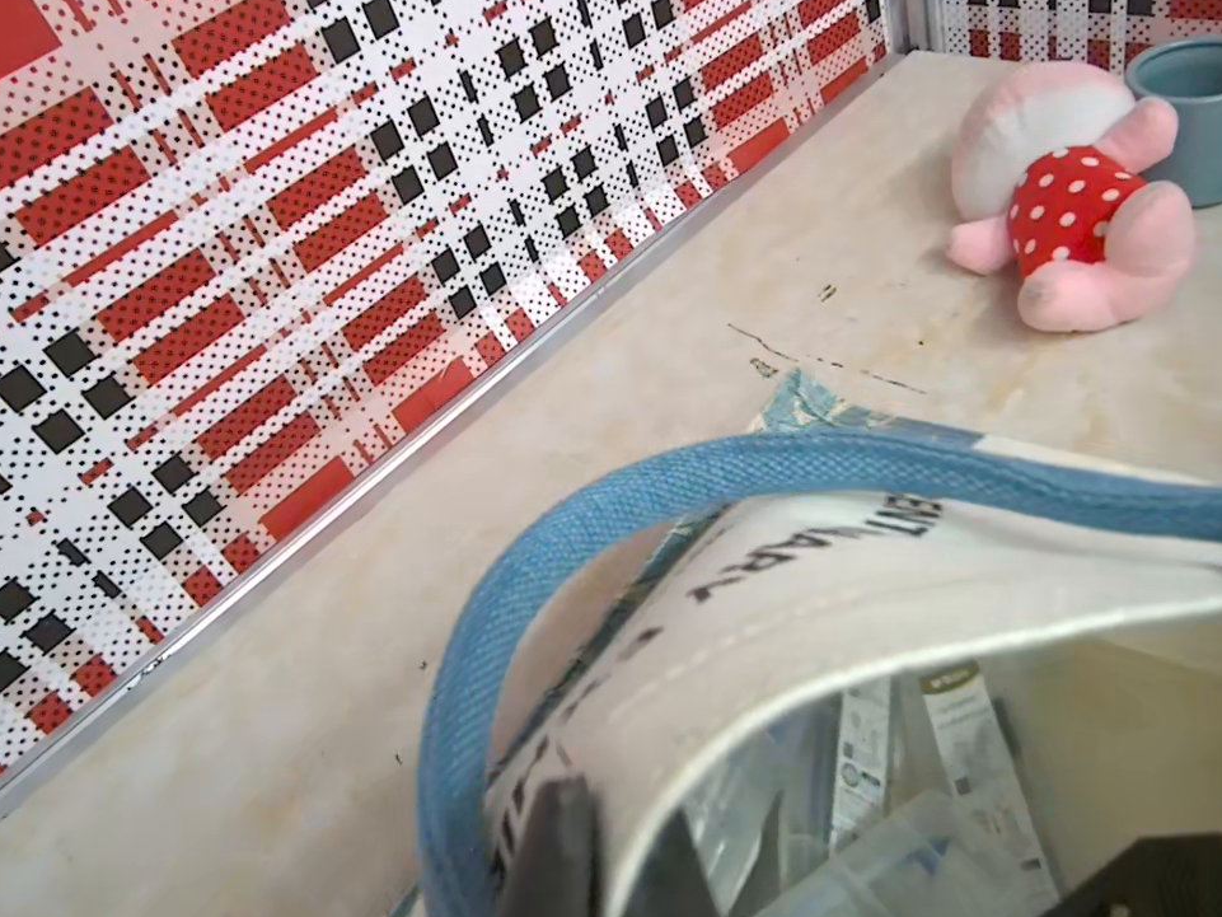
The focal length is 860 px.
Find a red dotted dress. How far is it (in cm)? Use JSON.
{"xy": [1073, 187], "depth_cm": 48.0}
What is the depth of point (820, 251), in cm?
63.1
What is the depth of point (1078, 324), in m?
0.48
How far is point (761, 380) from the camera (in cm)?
55.0
